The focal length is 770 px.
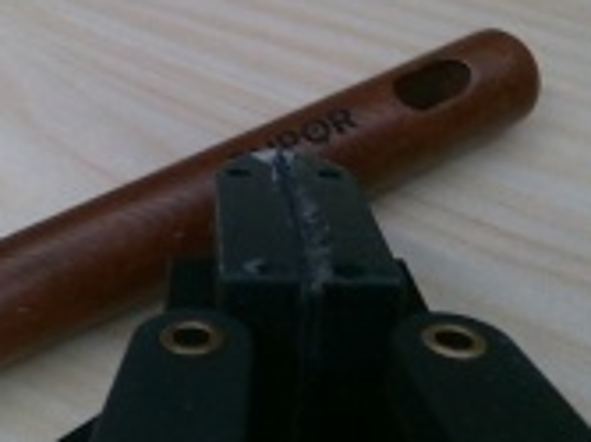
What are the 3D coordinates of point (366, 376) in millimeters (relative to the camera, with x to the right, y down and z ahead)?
(7, 15, 78)

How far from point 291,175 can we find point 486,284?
5.1 cm

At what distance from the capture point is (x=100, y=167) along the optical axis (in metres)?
0.139

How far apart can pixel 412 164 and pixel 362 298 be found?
61mm

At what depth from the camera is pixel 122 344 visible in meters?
0.112

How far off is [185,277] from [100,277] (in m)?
0.026

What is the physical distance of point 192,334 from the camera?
0.236ft

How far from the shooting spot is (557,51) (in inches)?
6.24

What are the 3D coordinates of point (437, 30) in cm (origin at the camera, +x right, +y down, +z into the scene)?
(2.9, -4.0, 16.0)

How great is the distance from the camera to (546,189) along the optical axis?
142 millimetres

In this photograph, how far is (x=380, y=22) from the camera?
16.1cm

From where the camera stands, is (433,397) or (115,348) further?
(115,348)

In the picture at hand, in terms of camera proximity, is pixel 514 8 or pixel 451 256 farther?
pixel 514 8

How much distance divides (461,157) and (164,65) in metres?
0.060

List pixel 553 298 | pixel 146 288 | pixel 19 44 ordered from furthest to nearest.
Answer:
pixel 19 44
pixel 553 298
pixel 146 288

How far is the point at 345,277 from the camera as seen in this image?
7.6 cm

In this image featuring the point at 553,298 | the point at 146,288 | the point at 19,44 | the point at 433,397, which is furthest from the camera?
the point at 19,44

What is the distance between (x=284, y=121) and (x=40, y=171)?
52 mm

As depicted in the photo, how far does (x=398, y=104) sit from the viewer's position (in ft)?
0.411

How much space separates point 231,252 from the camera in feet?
0.260

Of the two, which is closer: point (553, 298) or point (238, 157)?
point (238, 157)

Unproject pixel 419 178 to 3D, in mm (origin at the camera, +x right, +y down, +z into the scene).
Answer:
(22, -8, 141)

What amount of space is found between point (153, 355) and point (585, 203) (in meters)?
0.098
